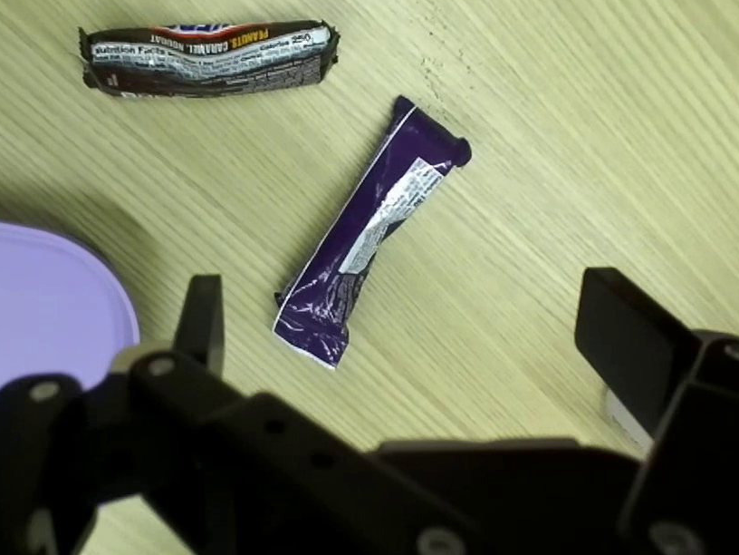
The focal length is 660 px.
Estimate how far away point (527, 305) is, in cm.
38.0
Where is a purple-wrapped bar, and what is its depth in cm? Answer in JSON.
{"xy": [421, 151], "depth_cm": 33.4}
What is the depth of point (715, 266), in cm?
37.5
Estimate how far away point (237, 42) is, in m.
0.320
